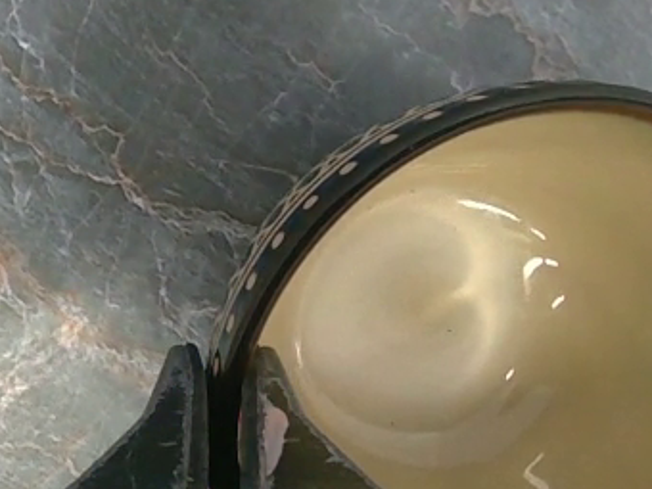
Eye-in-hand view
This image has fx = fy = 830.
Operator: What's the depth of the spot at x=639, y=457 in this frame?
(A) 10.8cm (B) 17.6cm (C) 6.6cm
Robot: (B) 17.6cm
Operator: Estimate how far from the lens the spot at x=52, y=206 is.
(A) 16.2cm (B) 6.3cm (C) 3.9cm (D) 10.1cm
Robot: (A) 16.2cm
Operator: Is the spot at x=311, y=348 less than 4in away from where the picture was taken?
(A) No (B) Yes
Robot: (A) No
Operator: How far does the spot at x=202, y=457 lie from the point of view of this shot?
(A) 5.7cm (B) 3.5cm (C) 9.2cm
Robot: (C) 9.2cm
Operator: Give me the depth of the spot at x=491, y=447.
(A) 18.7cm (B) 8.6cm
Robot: (A) 18.7cm
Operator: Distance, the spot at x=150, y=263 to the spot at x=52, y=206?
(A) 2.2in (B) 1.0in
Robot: (B) 1.0in
